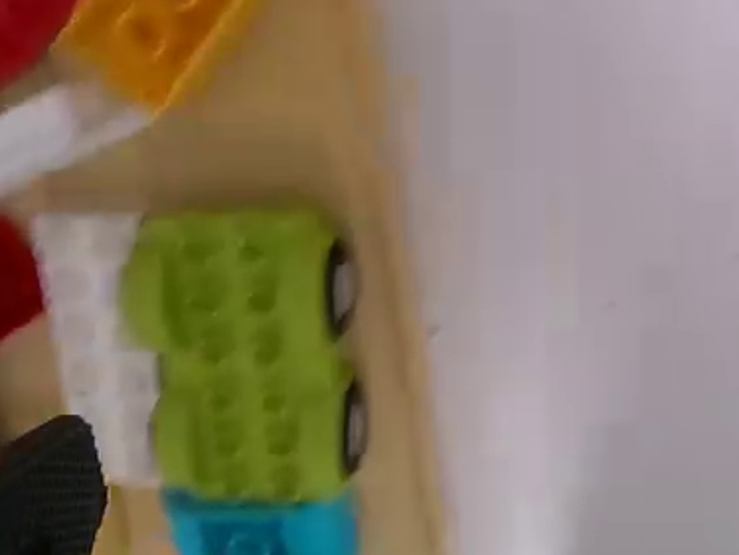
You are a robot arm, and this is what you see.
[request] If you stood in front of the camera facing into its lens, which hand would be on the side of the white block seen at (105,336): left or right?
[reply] Right
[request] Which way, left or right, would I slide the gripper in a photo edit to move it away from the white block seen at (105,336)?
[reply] Right
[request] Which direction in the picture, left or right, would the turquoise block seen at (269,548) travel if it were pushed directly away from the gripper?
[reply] Left
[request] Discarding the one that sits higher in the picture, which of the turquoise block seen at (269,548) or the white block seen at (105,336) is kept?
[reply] The turquoise block
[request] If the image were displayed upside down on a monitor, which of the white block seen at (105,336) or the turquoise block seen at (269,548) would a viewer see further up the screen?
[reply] The turquoise block
